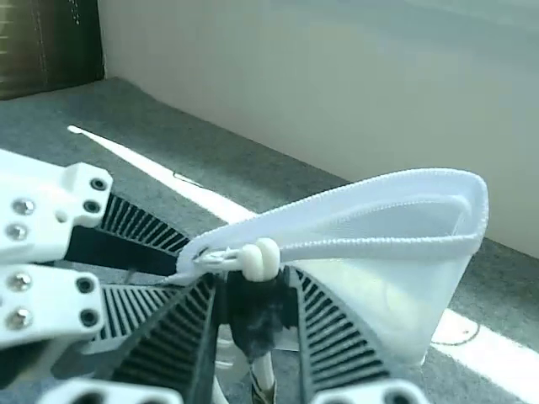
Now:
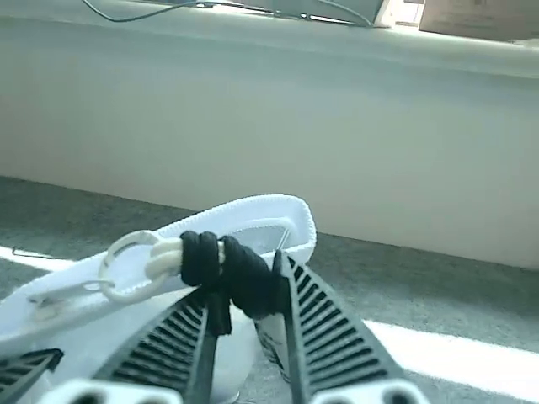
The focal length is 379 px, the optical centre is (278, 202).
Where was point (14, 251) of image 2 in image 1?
[174, 174]
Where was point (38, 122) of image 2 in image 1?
[207, 63]
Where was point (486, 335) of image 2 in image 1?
out of view
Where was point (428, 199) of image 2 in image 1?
out of view
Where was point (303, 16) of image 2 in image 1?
out of view
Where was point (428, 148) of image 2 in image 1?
out of view
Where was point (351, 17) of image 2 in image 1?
out of view
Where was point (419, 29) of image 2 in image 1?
out of view
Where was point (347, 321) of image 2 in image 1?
on the gripper
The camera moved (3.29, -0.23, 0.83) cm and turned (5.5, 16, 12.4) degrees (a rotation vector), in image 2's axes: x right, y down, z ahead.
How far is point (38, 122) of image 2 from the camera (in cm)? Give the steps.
Match in image 1: (207, 63)
Lens distortion: small
Corrected for the turn = (207, 63) rotated by (-5.5, -16, -12.4) degrees = (65, 122)
Disparity in x = 65 - 38 = 27 px
Pixels from centre = 65 - 278 = -213 px
Depth = (focal length * move right - pixels from centre * move ahead) / disparity = (379 * 3.29 - (-213) * 0.83) / 27 = (1246.91 - (-176.79)) / 27 = 1423.7 / 27 = 52.7 cm
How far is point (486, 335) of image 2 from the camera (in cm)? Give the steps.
Match in image 1: out of view, so can't triangulate
Depth by eye ≈ 37.9 cm
